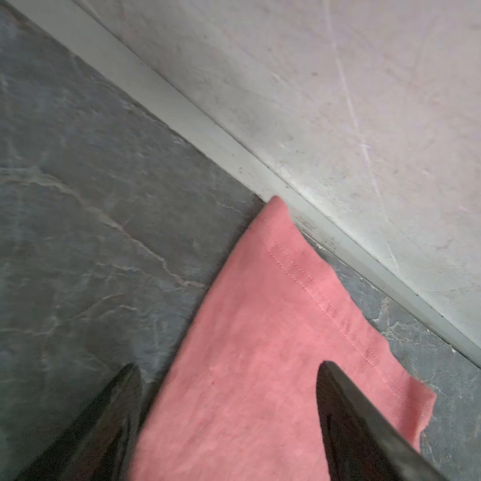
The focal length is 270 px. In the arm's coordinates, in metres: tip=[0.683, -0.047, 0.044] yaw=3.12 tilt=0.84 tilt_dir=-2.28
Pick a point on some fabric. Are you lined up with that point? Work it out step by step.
Fabric: pixel (231, 425)
Going straight down, the gripper lands at: (197, 367)
Offset right in the image ≈ 0.019 m
Offset up in the image ≈ -0.026 m
Image right, in the arm's axes = (cos(yaw), sin(yaw)) = (cos(3.12), sin(3.12)) = (-1.000, 0.022)
Image up, in the arm's axes = (-sin(yaw), cos(yaw)) = (-0.022, -1.000)
Move = offset right × image right + offset up × image up = 0.019 × (-1.000, 0.022) + (-0.026) × (-0.022, -1.000) = (-0.018, 0.026) m
Target = tip + move = (0.683, -0.047) + (-0.018, 0.026) = (0.665, -0.021) m
Length of the move = √((-0.018)² + 0.026²) = 0.032 m
Lined up (within 0.02 m)? 0.032 ≥ 0.02, so no
